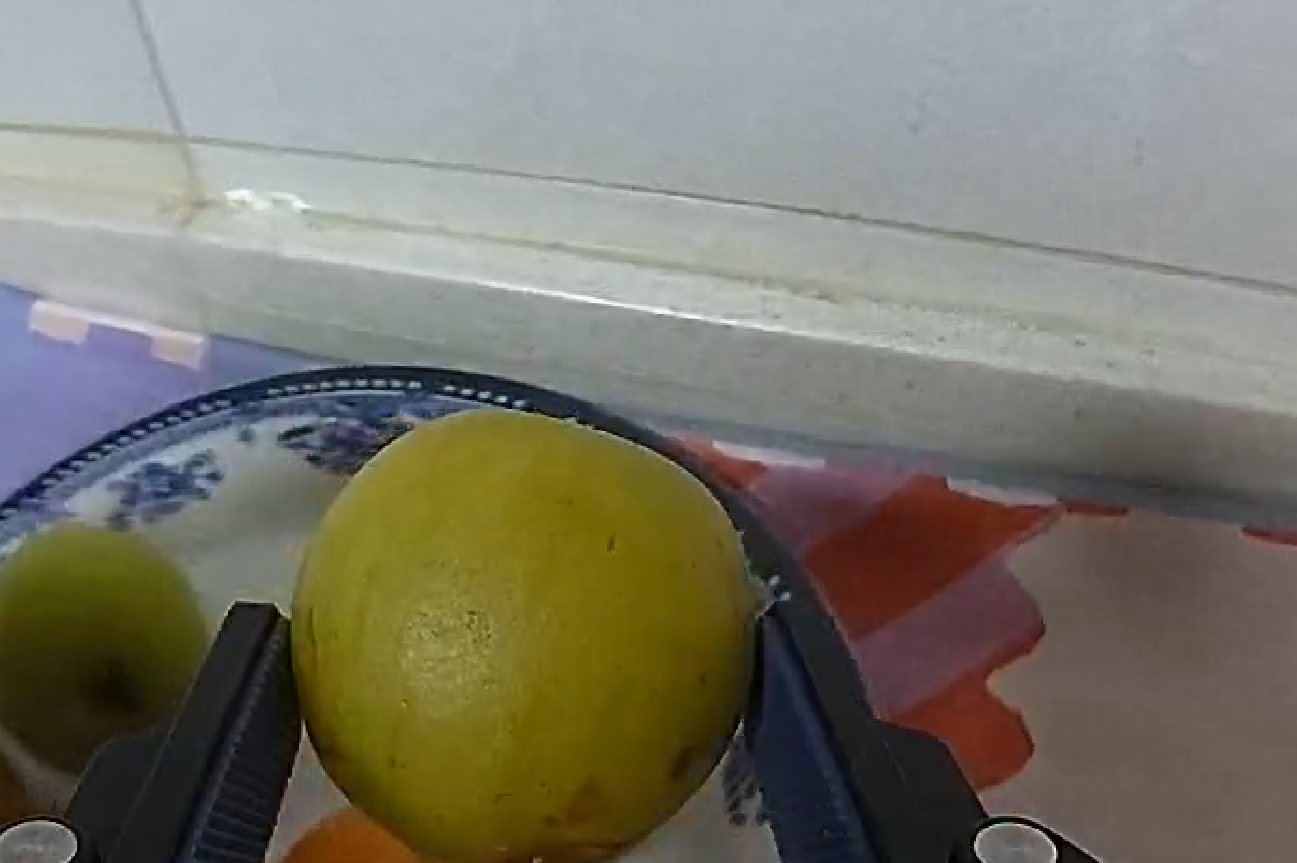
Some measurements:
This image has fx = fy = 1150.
**Judging by the image, how wide do you think the big yellow-green fruit @ (520, 596) is? Report lengths in centimeters.**
About 4.6 centimetres.

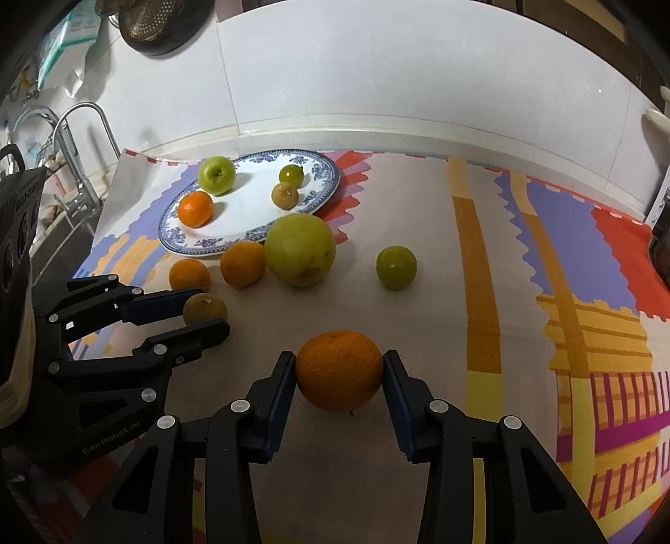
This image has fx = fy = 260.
**Judging by the image, how wide do you think the yellow-green fruit @ (298, 242) is? Report lengths in centimeters.**
About 4.7 centimetres.

